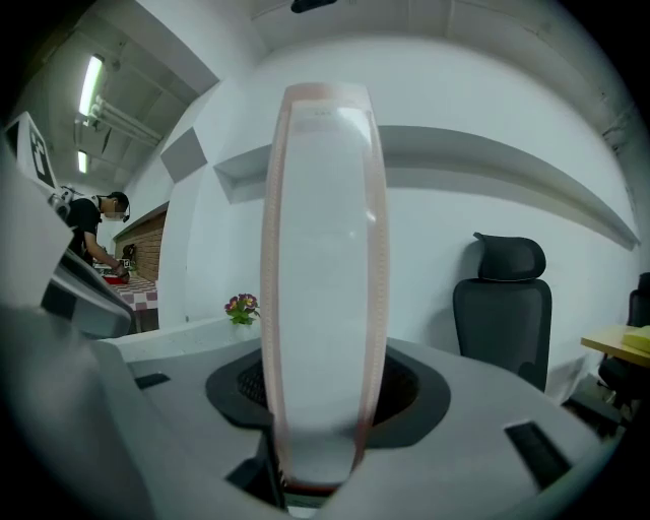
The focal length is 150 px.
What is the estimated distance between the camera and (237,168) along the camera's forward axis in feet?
2.099

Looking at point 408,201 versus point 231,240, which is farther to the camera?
point 231,240

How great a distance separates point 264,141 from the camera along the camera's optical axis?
51.7 centimetres

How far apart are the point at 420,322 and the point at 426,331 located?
0.041 metres

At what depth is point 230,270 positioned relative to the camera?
70.2 centimetres

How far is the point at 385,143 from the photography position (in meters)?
0.475

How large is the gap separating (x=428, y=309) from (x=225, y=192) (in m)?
1.068

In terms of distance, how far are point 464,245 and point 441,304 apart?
0.761 ft

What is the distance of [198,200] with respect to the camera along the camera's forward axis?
564mm

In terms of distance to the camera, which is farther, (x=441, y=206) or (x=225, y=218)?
(x=225, y=218)

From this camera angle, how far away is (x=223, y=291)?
709 mm

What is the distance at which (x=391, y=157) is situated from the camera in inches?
21.01

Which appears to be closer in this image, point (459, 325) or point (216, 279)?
point (459, 325)

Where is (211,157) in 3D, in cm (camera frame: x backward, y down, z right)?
(-58.3, -50.8, -56.8)

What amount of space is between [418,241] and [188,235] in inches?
37.12

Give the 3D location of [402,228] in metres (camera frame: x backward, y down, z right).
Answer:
(-0.510, -0.111, 0.278)

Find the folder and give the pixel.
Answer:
(325, 285)

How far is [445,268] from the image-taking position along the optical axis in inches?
18.13
